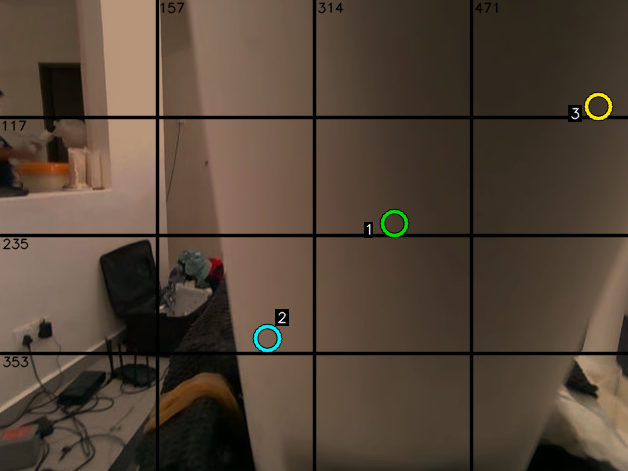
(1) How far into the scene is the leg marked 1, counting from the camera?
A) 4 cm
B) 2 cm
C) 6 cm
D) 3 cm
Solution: C) 6 cm
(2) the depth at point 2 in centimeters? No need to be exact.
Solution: 7 cm
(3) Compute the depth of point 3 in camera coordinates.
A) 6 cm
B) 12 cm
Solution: A) 6 cm
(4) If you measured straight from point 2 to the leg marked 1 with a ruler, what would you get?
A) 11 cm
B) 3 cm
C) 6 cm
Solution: B) 3 cm
